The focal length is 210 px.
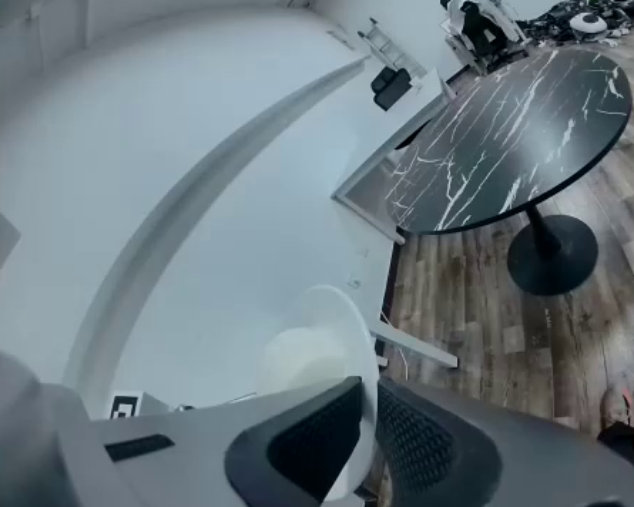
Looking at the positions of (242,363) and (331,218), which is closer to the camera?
(242,363)

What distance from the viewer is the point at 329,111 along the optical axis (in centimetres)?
198.2

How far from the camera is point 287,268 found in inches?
48.10

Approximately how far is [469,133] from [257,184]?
3.810 feet

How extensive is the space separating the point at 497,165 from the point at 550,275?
27.90 inches

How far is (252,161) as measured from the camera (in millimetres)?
1365

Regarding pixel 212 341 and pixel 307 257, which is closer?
pixel 212 341

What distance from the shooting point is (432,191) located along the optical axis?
1.612ft

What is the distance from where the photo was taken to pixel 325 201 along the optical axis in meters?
1.54

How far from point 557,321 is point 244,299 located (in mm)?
1393

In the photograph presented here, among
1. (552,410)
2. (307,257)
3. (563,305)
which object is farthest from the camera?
(307,257)

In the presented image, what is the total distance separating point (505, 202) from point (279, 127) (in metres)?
1.70

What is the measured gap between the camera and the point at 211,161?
1.17 m

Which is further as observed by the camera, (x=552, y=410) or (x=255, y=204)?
(x=255, y=204)

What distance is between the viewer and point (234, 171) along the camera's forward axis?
4.182 feet

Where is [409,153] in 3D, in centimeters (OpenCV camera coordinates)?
(35.8, -42.0, 78.0)

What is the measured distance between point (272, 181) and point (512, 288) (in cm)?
148.5

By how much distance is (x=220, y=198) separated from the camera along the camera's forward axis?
118.0 centimetres

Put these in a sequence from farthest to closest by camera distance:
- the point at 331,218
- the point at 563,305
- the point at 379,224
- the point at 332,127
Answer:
the point at 332,127 → the point at 379,224 → the point at 331,218 → the point at 563,305

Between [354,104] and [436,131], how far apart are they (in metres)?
2.09

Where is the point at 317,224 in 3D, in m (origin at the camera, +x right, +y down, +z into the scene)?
(-0.003, -0.192, 1.430)

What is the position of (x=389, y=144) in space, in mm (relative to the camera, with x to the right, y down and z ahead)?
(385, -627, 1103)

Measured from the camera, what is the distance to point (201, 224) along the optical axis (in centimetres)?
108.6
